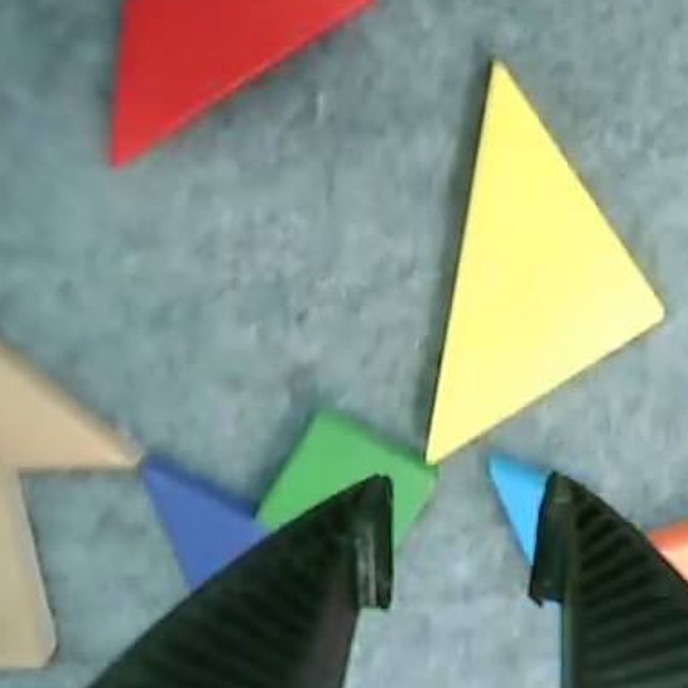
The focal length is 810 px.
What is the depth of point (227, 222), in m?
0.19
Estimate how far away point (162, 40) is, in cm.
16.9
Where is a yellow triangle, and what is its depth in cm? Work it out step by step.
Pixel: (532, 296)
Opposite edges: (458, 261), (655, 295)
Size in pixels = sqrt((655 - 458)**2 + (295 - 261)**2) = 200 px
Real size ~ 4.6 cm
Depth = focal length * real size / size in pixels = 810 * 4.6 / 200 = 18.6 cm
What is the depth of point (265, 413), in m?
0.21
